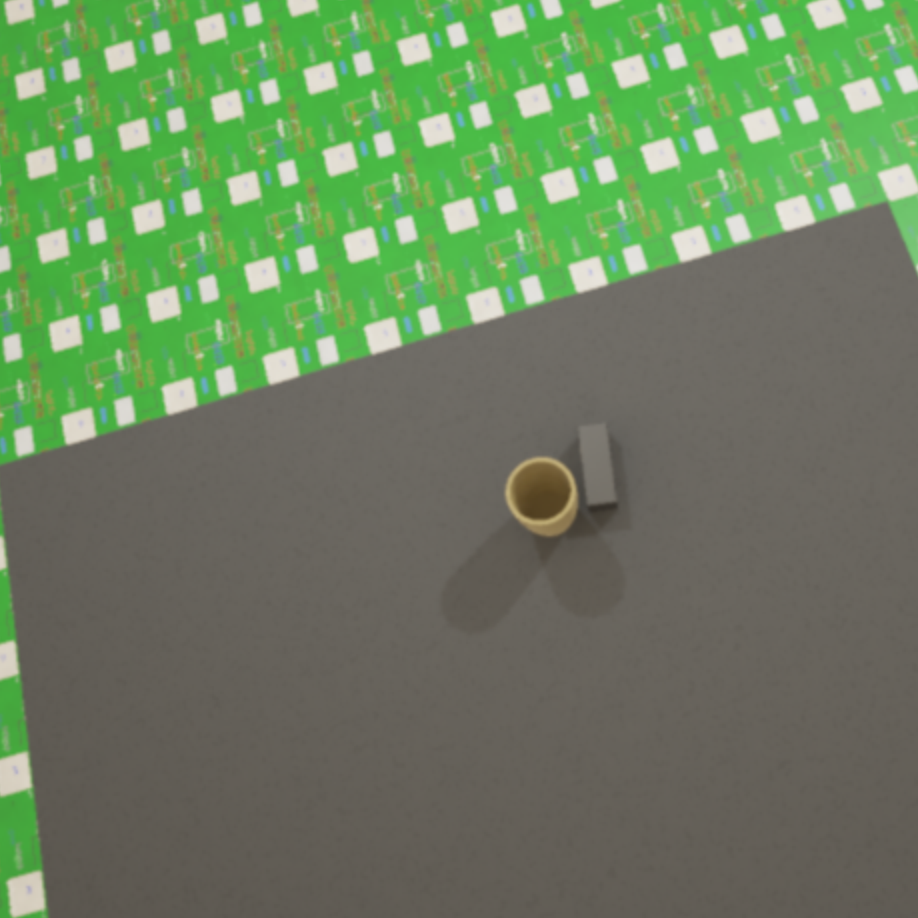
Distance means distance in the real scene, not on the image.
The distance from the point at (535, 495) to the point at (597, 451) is 2.8 inches.
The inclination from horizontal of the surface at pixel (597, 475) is 0 degrees.
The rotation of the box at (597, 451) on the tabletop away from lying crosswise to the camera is 85 degrees.
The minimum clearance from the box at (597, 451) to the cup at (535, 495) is 0.4 inches.
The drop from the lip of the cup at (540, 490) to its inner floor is 2.9 inches.
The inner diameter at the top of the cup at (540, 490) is 2.1 inches.
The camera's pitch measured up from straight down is 21 degrees.
